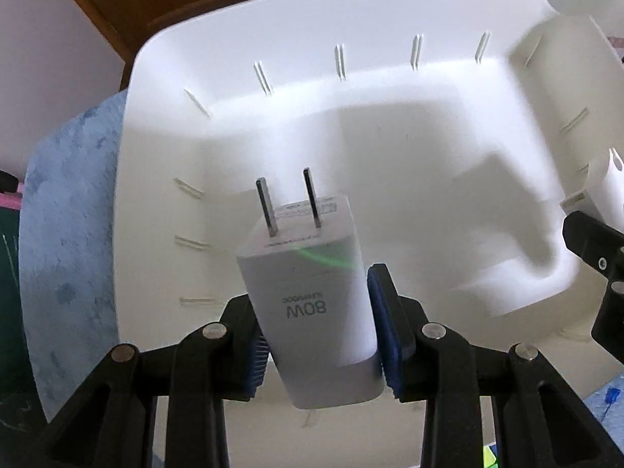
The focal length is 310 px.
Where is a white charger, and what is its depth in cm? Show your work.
Pixel: (308, 300)
Endpoints: (253, 308), (366, 278)
Span in pixels = √((366 − 253)² + (308 − 278)²) = 117 px
Physical span ≈ 2.8 cm
Distance = focal length × physical span ÷ span in pixels = 310 × 2.8 ÷ 117 = 7.4 cm
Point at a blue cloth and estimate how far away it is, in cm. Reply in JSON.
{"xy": [66, 208], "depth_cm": 22.6}
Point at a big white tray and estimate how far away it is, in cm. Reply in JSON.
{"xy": [423, 20], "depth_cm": 18.2}
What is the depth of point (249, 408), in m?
0.155
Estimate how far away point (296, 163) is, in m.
0.213
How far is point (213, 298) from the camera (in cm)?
18.9
